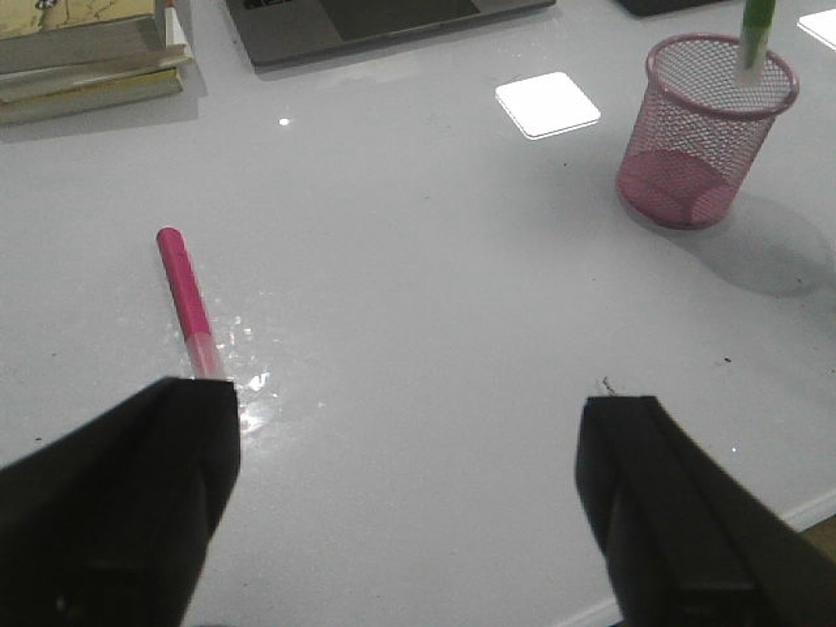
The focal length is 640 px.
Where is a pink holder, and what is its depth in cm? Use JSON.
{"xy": [703, 124], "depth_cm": 37.7}
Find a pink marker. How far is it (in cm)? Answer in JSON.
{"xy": [207, 366], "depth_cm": 36.8}
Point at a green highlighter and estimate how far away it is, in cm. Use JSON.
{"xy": [750, 72], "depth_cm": 36.1}
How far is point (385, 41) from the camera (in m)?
0.593
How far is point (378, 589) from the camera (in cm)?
29.9
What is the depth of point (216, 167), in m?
0.487
